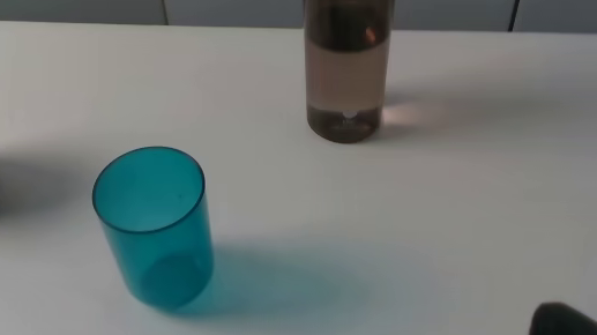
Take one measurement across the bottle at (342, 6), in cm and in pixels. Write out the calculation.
Real span ≈ 6.1 cm
Opposite edges: (305, 6), (393, 6)
Apparent span = 393 - 305 = 88 px
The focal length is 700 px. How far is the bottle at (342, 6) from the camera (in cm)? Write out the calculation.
Depth = focal length · real span / apparent span = 700 · 6.1 / 88 = 48.5 cm
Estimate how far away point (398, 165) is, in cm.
55.5
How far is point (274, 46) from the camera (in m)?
0.67
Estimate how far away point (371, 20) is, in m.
0.49
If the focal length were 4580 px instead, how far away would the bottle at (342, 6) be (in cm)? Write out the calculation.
Depth = focal length · real span / apparent span = 4580 · 6.1 / 88 = 317.5 cm
